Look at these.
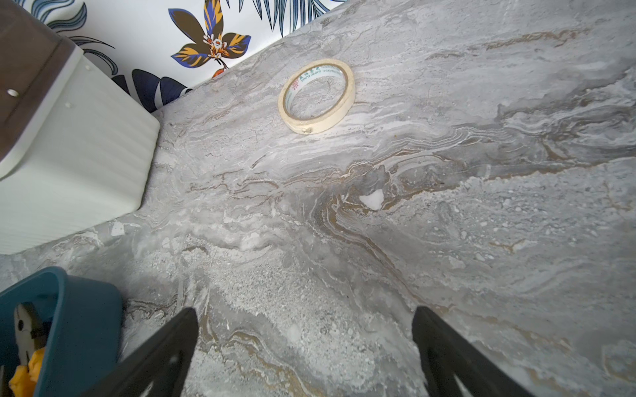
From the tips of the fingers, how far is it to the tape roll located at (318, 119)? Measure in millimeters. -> 201 mm
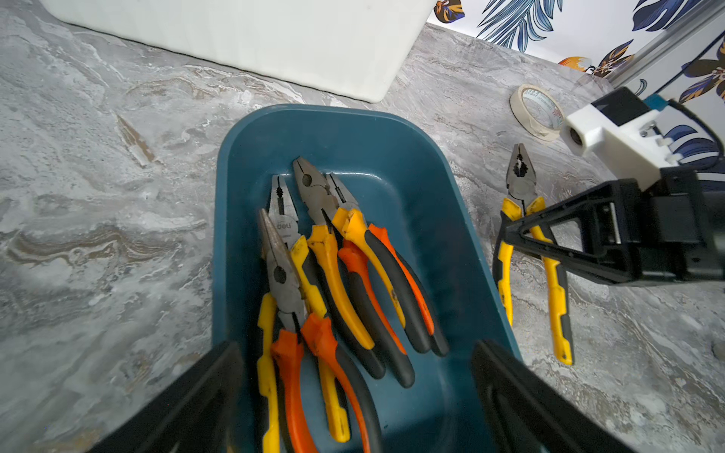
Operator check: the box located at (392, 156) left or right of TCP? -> right
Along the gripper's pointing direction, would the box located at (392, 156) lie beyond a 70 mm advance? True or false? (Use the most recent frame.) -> true
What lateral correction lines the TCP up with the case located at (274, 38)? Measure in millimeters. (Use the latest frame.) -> 73 mm to the left
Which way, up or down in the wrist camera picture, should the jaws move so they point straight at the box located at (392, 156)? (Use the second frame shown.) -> up
